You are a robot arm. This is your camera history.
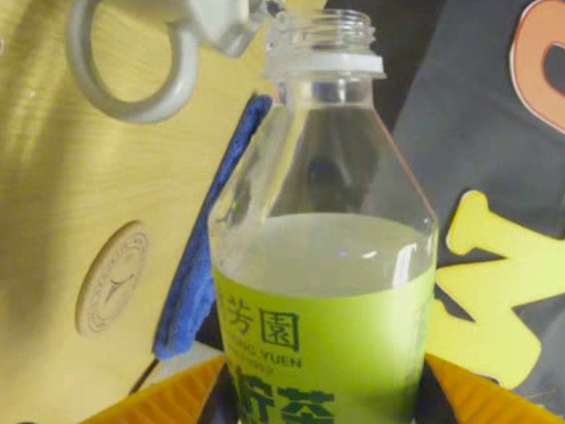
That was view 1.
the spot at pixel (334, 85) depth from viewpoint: 0.10 m
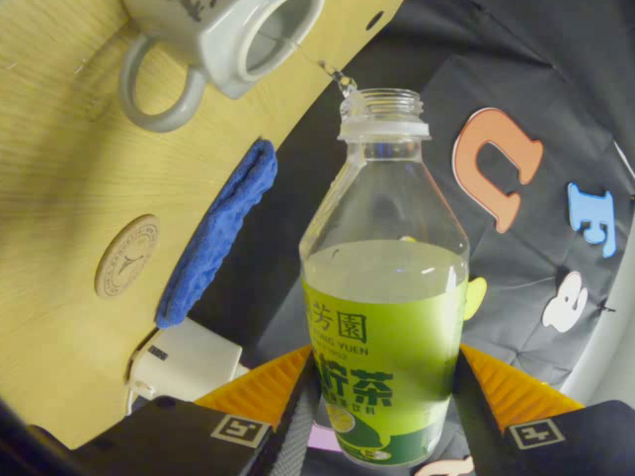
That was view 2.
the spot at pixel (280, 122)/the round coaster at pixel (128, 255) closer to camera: The round coaster at pixel (128, 255)
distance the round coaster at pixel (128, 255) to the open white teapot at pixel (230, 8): 0.30 m
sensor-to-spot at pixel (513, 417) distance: 0.07 m
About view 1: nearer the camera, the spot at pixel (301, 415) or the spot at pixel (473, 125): The spot at pixel (301, 415)
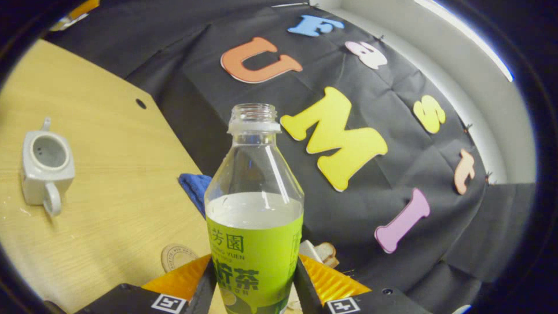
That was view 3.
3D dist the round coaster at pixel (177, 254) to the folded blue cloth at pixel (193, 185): 0.23 m
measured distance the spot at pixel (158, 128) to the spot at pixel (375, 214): 0.90 m
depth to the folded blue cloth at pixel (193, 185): 0.44 m
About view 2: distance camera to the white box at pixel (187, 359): 0.47 m
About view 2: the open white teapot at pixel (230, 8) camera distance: 0.06 m
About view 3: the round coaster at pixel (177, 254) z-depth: 0.24 m
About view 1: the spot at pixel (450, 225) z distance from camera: 0.70 m
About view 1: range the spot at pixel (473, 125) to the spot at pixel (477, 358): 0.50 m
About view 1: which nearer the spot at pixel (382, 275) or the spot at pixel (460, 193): The spot at pixel (382, 275)
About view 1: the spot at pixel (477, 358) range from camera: 0.72 m
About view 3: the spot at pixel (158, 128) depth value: 0.58 m
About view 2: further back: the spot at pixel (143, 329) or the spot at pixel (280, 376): The spot at pixel (143, 329)
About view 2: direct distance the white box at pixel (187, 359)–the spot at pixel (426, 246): 0.51 m
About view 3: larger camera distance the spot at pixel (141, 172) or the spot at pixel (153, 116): The spot at pixel (153, 116)
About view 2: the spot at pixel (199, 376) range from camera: 0.45 m
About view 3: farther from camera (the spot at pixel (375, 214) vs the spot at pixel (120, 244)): The spot at pixel (375, 214)
